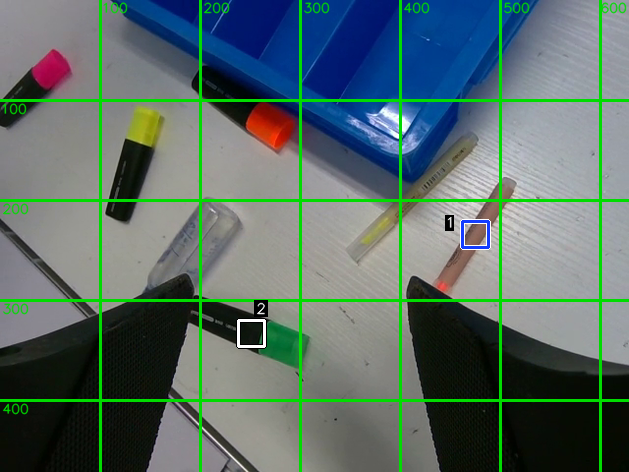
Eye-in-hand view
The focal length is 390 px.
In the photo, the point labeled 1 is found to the right of the gripper.
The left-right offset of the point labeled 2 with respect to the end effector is 42 mm to the left.
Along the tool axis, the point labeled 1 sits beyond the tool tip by 85 mm.
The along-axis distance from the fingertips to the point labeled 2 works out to 49 mm.
